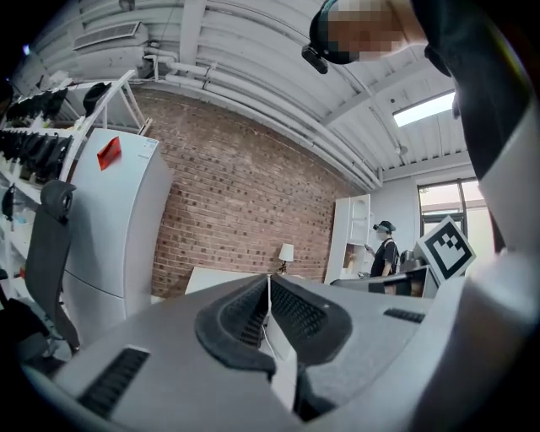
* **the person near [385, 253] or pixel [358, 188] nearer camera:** The person near [385, 253]
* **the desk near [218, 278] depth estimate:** 944mm
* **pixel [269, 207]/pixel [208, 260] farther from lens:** Pixel [269, 207]
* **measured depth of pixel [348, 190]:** 2254mm
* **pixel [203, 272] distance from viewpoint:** 977mm
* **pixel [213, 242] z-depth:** 1134mm
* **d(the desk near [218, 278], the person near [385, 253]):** 1934mm
